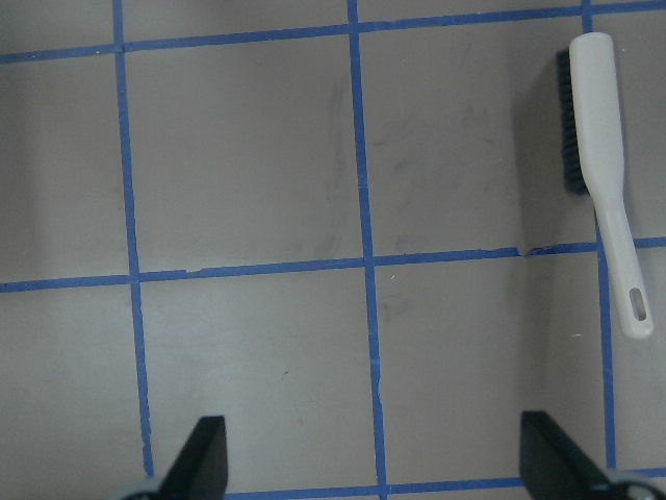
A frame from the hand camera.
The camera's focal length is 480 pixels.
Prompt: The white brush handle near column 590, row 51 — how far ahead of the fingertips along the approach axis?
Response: 30.4 centimeters.

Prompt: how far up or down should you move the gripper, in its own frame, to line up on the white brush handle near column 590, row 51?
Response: Up by 21.5 centimeters.

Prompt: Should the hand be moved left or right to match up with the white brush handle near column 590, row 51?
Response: Right.

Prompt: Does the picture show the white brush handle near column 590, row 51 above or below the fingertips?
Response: Above.

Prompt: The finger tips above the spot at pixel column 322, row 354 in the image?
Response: No.

